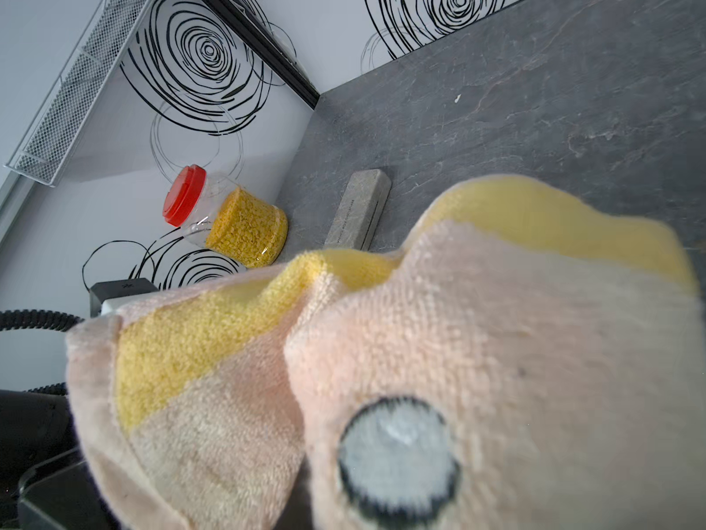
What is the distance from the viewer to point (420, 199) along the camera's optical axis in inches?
15.89

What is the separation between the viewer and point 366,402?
0.059 meters

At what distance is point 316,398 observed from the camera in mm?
67

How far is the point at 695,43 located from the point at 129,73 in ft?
2.645

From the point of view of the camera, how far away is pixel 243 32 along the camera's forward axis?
0.676m

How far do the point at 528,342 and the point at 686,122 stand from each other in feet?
1.061

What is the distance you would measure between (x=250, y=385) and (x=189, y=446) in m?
0.022

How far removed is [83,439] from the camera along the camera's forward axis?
3.18 inches

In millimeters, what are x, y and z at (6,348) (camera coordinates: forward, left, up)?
(507, 595, -133)

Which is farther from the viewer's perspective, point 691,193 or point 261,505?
point 691,193

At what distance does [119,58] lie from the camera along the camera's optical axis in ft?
1.644

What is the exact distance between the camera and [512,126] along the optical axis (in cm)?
34.5

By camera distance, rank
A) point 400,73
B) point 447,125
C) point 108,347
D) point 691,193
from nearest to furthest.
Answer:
1. point 108,347
2. point 691,193
3. point 447,125
4. point 400,73

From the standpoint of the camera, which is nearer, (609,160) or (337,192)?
(609,160)

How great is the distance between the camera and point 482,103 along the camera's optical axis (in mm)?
389

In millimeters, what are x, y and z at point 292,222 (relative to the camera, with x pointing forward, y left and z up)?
(626, 129, 83)

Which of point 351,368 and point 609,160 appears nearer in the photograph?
point 351,368

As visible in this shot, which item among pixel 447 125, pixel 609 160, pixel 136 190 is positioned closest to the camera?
pixel 609 160

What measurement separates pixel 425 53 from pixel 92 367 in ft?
1.987

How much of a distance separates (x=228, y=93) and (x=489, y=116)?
1.933ft

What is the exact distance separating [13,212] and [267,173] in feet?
1.515

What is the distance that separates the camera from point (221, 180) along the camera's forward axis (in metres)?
0.532

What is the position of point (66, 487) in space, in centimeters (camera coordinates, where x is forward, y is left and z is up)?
(13.7, 13.3, -9.6)
